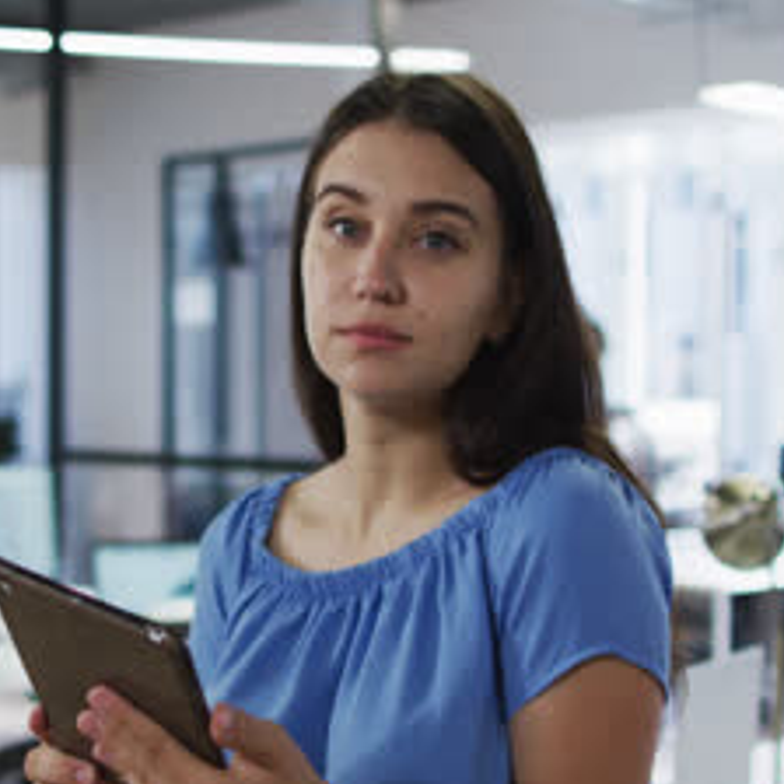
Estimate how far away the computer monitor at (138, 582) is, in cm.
433.6
